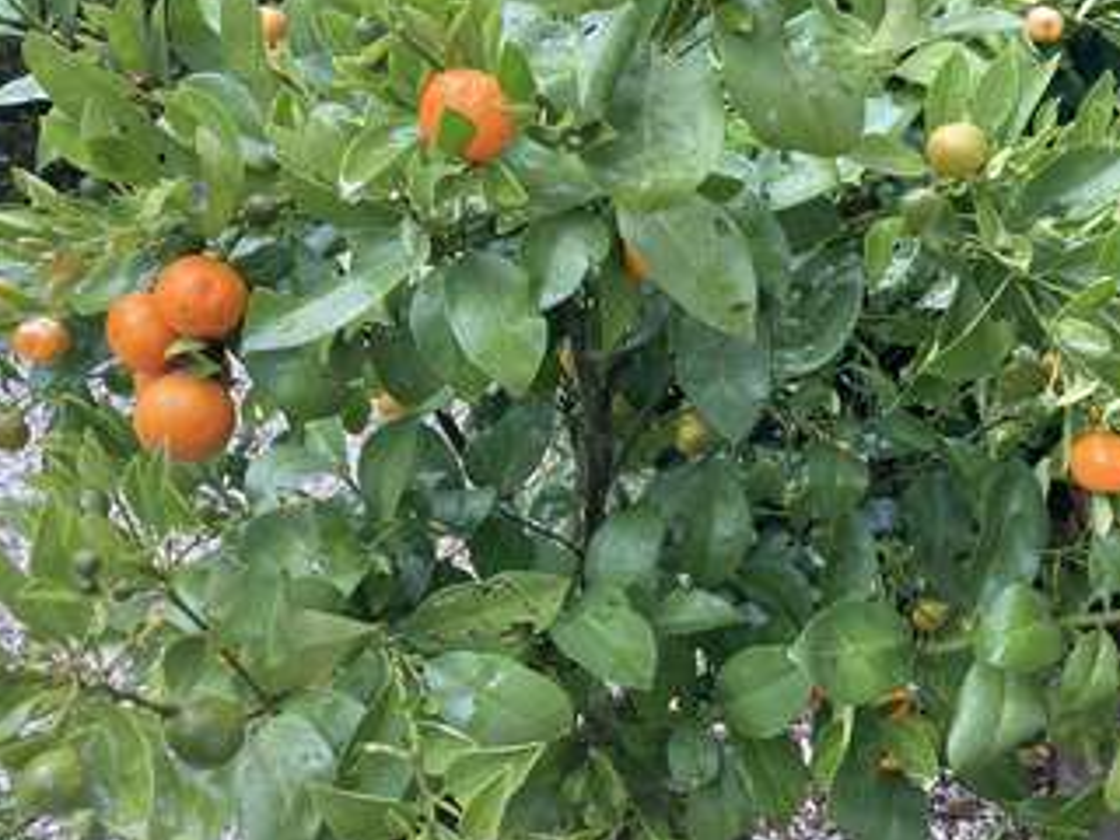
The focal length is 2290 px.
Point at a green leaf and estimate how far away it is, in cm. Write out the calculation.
Pixel: (337, 295)
Edge pixels: (243, 344), (425, 243)
Apparent size = √((425 − 243)² + (344 − 243)²) = 208 px
True size ≈ 7.4 cm
Distance = focal length × true size ÷ apparent size = 2290 × 7.4 ÷ 208 = 81.5 cm
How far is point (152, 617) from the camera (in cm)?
82.5
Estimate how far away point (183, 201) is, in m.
0.856
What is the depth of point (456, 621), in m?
0.942
